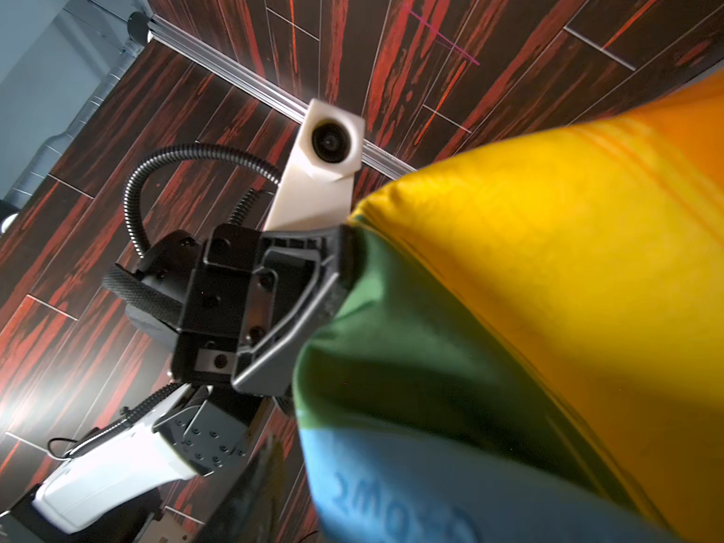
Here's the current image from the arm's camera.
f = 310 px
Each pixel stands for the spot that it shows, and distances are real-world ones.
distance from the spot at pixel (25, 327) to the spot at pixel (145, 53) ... 65.7cm
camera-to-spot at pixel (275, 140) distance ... 81.3cm
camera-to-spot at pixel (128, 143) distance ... 74.3cm
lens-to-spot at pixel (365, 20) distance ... 51.3cm
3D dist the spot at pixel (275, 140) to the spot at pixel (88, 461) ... 72.4cm
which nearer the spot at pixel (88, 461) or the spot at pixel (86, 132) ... the spot at pixel (88, 461)
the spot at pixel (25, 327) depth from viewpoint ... 64.9cm
